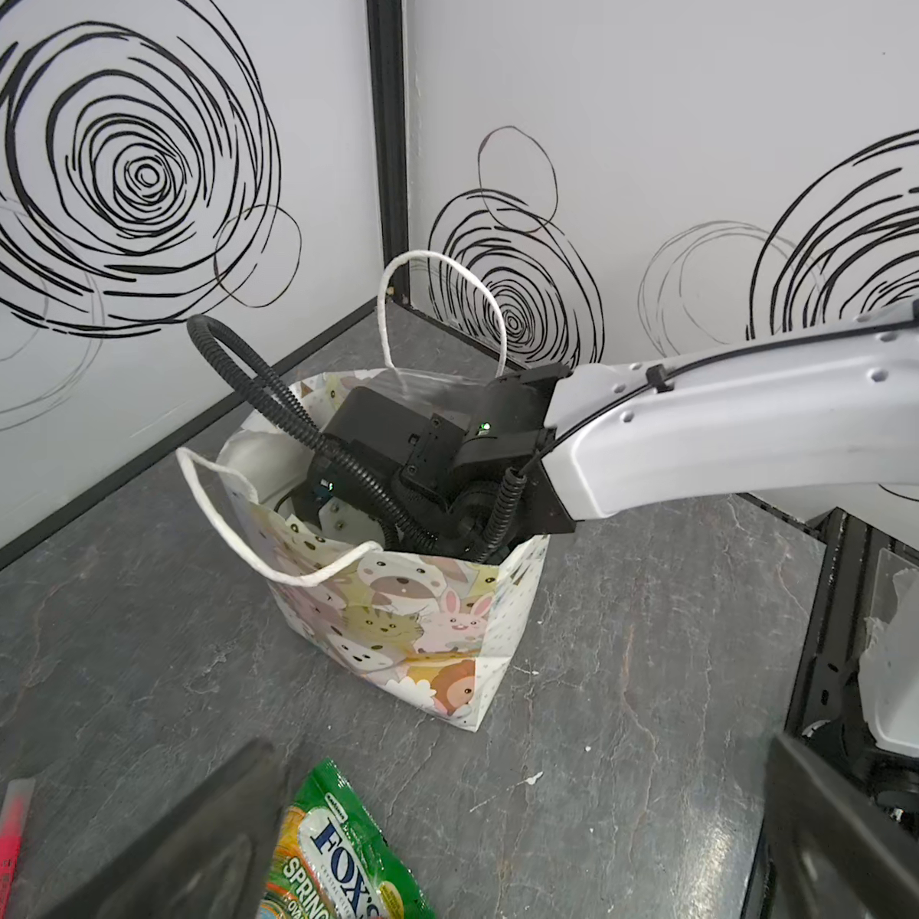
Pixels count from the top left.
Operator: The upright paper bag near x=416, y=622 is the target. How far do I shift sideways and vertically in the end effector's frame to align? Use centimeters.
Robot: left 6.8 cm, then down 14.0 cm
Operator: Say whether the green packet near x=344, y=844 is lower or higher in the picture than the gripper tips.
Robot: lower
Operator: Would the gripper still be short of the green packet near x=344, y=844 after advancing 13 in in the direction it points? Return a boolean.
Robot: false
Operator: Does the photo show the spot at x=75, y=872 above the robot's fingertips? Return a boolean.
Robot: false
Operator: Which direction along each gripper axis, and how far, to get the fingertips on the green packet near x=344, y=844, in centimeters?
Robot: left 13.1 cm, then down 31.0 cm, then forward 15.4 cm
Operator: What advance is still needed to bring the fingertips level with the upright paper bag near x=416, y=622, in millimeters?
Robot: 183 mm
